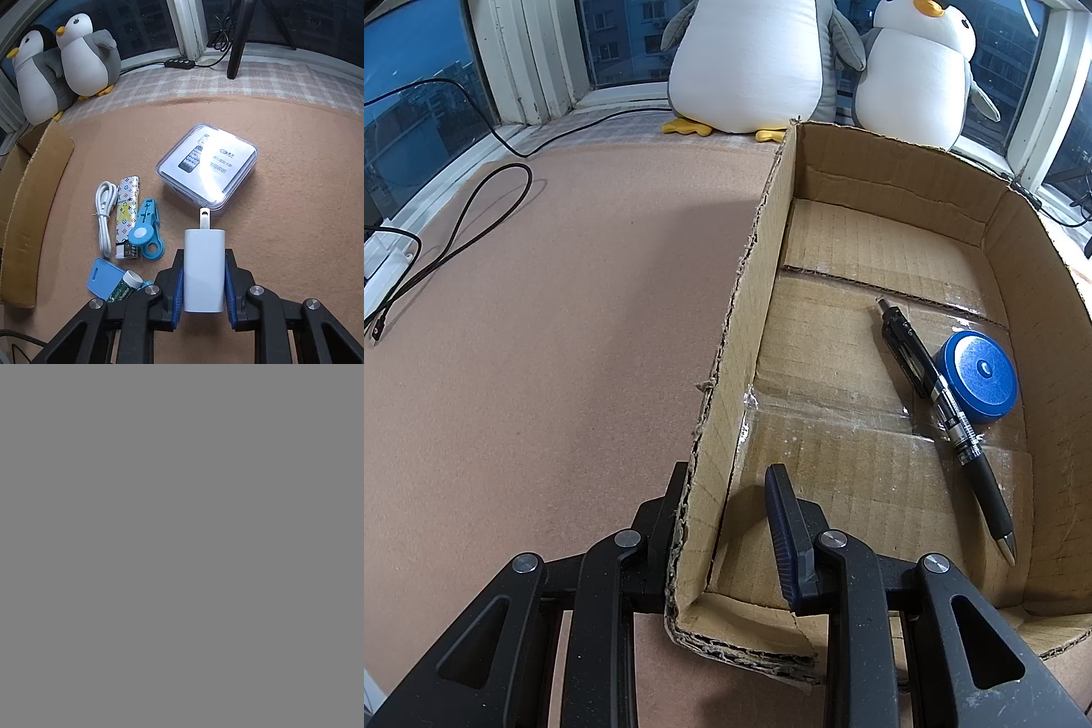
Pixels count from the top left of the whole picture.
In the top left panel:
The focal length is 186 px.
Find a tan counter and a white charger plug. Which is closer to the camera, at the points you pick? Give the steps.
Tan counter: at (308, 208), depth ≈ 14.6 cm
White charger plug: at (204, 270), depth ≈ 9.6 cm
Compare the depths: 9.6 < 14.6
Answer: white charger plug
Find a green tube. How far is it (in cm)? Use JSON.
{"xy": [125, 286], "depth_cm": 12.3}
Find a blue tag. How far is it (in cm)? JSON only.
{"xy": [100, 276], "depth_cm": 14.5}
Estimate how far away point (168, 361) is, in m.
0.112
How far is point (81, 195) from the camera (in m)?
0.190
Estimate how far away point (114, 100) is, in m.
0.271
